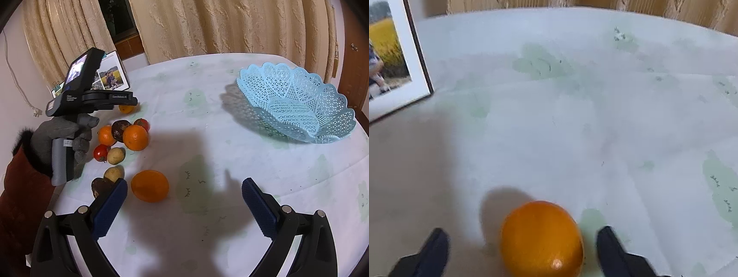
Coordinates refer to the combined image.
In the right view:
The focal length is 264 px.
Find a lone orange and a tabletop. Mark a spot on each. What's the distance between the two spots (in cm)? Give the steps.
Lone orange: pixel (541, 245), depth ~ 10.6 cm
Tabletop: pixel (611, 120), depth ~ 19.3 cm
Offset across the image ~ 9.0 cm
Depth offset = 19.3 - 10.6 = 8.7 cm
Distance = sqrt(offset across the image**2 + depth offset**2) = sqrt(9.0**2 + 8.7**2) = 12.5 cm
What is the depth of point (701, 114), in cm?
20.4
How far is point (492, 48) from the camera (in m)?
0.248
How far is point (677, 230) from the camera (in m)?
0.139
